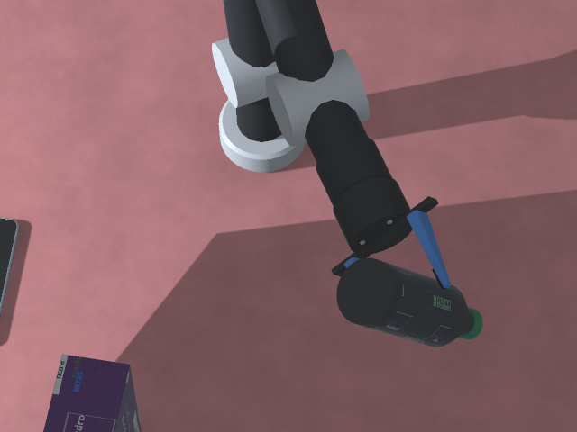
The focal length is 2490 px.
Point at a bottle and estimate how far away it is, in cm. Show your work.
Location: (405, 303)
Edges: (399, 336), (420, 274)
Apparent size = √((420 - 399)² + (336 - 274)²) = 65 px
True size ≈ 6.0 cm
Depth = focal length × true size / apparent size = 2490 × 6.0 / 65 = 229.8 cm
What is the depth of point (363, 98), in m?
2.38
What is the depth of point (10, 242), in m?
2.67
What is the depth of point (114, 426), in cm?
239.6
